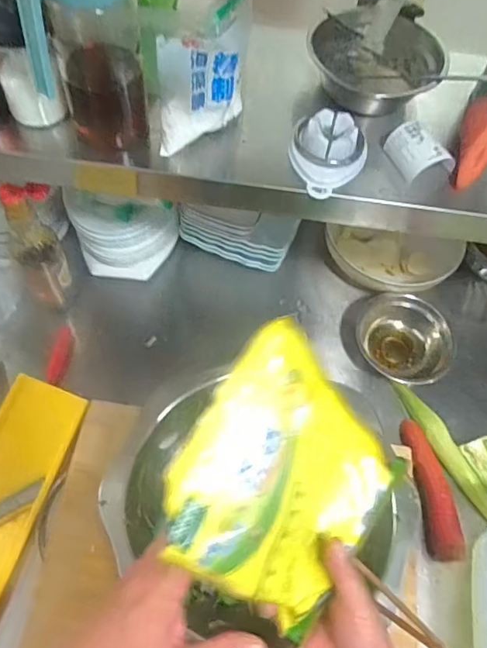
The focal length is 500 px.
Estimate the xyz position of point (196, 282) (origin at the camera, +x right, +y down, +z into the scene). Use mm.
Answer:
(-84, -73, 885)

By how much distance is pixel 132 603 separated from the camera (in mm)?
313

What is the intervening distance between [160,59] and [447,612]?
0.705 meters

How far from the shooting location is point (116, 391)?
2.938ft

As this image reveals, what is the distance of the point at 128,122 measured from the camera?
51.2cm

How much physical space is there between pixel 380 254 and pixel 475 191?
0.215m

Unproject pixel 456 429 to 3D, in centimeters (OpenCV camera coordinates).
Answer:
(32.3, 16.0, 76.1)

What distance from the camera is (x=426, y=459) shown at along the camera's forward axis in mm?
689

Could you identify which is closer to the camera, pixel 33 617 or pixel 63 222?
pixel 33 617

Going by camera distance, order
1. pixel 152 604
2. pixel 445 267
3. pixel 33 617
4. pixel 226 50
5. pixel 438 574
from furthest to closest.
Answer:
pixel 445 267 > pixel 438 574 > pixel 33 617 > pixel 226 50 > pixel 152 604

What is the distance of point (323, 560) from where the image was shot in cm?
38.2

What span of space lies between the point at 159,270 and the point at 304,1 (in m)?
0.456

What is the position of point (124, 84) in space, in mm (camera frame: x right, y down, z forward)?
(-114, -228, 481)

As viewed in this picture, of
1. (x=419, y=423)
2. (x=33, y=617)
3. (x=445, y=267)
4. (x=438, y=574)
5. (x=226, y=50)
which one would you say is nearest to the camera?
(x=226, y=50)

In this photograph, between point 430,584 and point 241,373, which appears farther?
point 430,584

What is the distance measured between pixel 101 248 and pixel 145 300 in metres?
0.149

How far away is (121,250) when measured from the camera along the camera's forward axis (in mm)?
778

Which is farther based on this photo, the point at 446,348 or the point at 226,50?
the point at 446,348

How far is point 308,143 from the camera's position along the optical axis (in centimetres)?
52.2

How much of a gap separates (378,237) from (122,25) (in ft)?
1.779

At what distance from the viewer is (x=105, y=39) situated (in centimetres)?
44.2

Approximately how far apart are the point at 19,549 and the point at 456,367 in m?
0.687

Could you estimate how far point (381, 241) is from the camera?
0.850m
